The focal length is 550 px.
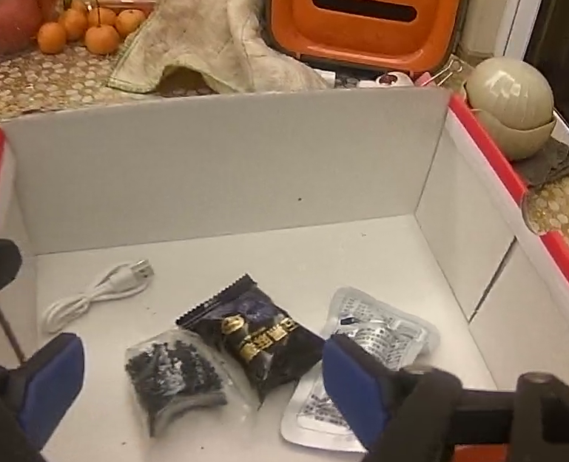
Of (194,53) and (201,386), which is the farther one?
(194,53)

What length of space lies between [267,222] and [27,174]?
6.36 inches

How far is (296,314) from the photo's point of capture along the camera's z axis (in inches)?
13.22

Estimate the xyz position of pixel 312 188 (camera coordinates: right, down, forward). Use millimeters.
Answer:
(19, -28, 363)

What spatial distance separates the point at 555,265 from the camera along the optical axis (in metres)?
0.253

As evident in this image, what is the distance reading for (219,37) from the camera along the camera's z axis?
0.533 meters

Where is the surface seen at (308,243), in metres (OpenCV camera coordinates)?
(0.016, 0.009, 0.376)

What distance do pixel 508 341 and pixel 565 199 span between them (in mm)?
219

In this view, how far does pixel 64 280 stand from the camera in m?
0.331

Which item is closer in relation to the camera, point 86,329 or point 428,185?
point 86,329

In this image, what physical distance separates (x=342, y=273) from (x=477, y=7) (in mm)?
1452

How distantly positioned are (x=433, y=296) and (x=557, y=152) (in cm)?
22.7

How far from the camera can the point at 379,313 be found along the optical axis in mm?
331

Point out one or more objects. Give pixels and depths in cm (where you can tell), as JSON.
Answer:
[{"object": "silver foil pack", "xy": [374, 339]}, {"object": "black snack packet", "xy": [256, 339], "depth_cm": 28.2}, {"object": "round cream jar", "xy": [511, 99], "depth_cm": 43.0}, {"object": "crumpled cloth", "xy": [219, 36], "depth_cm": 53.3}, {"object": "red-edged white cardboard box", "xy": [219, 154], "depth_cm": 32.5}, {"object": "white cable", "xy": [100, 291]}]

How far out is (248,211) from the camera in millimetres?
363

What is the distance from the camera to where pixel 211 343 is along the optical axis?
0.287m

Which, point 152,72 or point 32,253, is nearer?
point 32,253

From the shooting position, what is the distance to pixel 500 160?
291mm
